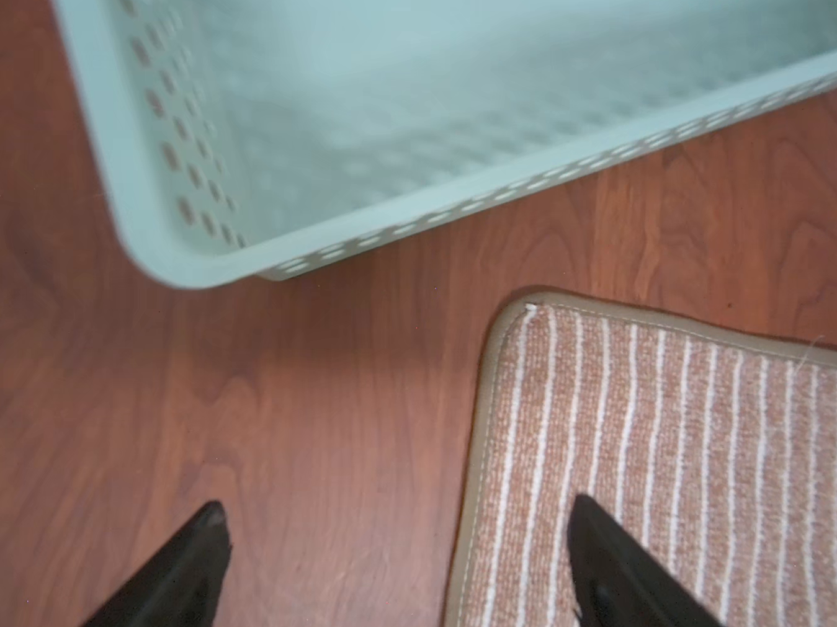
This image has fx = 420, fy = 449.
tool tip to the mint-green basket at (350, 66) along axis	147 mm
the mint-green basket at (350, 66) side relative to gripper (left/right)	left
the mint-green basket at (350, 66) above/below tool axis (wrist cam)	80 mm up
